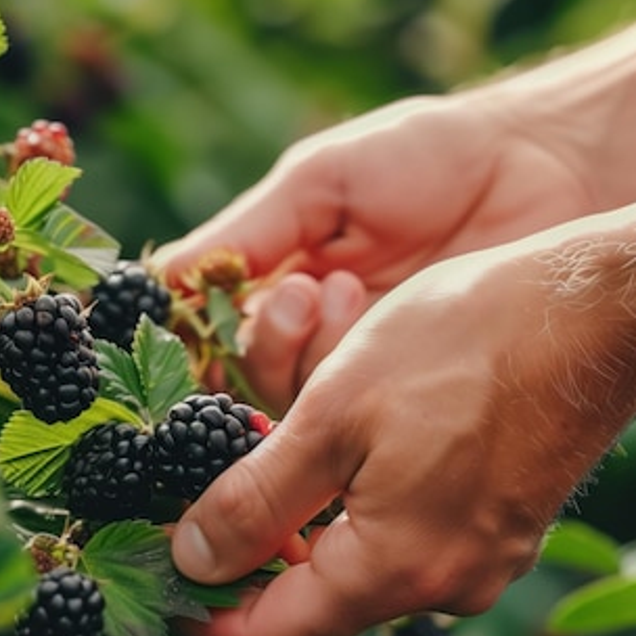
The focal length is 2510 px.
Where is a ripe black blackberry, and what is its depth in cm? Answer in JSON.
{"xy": [49, 356], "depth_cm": 52.5}
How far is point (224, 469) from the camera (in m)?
0.557
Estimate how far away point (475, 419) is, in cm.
59.4
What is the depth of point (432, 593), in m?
0.613
